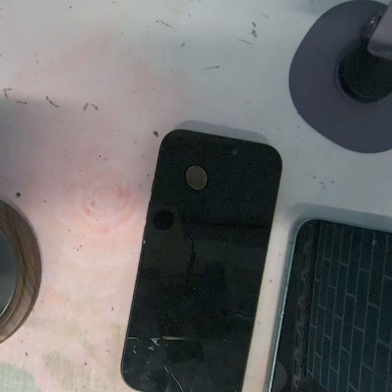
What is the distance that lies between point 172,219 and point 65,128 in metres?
0.088

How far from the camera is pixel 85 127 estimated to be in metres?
0.201

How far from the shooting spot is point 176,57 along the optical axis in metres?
0.213

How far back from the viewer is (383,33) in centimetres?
16.0

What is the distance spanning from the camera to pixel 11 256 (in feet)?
0.583

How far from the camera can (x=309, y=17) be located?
0.226m

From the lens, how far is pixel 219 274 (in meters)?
0.199

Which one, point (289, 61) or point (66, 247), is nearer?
point (66, 247)

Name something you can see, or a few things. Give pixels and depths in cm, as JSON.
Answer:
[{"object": "smartphone", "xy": [350, 322], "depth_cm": 20.7}, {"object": "grey-purple stand", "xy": [360, 77], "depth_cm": 22.2}]

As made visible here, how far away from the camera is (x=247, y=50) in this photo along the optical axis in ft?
0.719

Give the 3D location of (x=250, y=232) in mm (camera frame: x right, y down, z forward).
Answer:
(30, 21, 203)

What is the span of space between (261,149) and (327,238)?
61mm

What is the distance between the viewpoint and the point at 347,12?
0.229 metres

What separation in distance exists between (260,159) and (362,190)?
0.216 ft

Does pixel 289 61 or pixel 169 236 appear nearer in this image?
pixel 169 236

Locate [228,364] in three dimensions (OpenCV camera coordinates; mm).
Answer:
(18, 92, 195)

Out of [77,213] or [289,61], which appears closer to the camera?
[77,213]

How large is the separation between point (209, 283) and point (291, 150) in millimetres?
91
